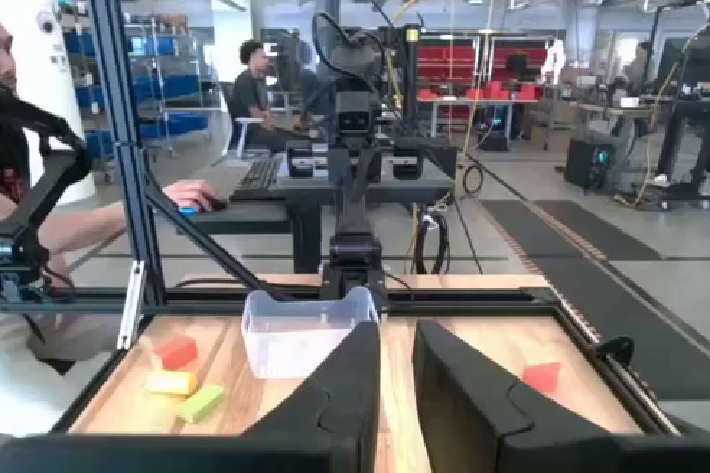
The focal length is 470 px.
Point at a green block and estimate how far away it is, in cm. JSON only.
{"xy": [207, 398], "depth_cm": 61.0}
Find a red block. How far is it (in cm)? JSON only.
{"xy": [178, 352], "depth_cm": 68.6}
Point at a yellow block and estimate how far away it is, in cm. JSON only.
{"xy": [175, 382], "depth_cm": 63.2}
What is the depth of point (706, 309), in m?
2.552
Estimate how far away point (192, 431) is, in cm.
57.4
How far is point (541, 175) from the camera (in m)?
5.254
